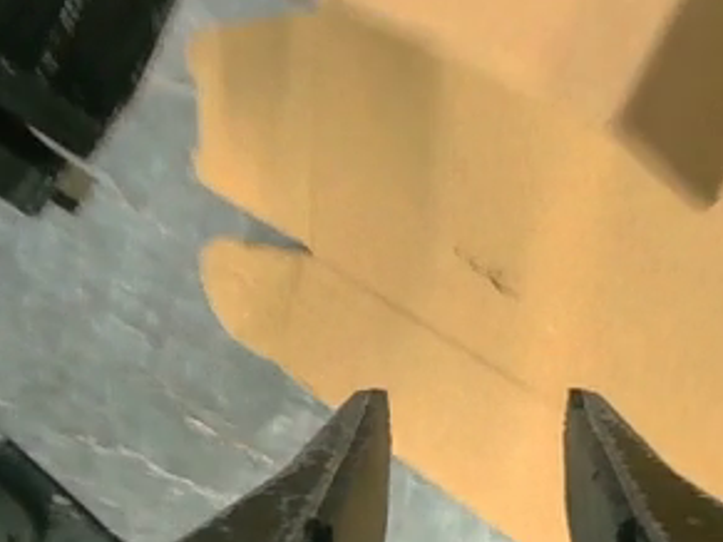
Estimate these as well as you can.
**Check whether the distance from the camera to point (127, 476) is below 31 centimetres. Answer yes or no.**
no

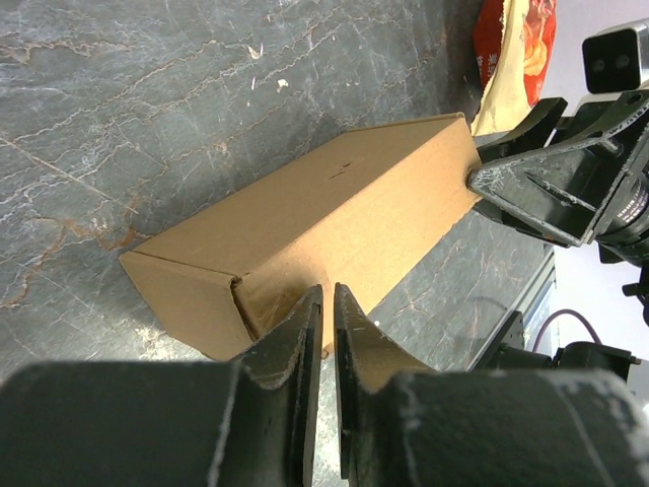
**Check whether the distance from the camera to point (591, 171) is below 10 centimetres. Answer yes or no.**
no

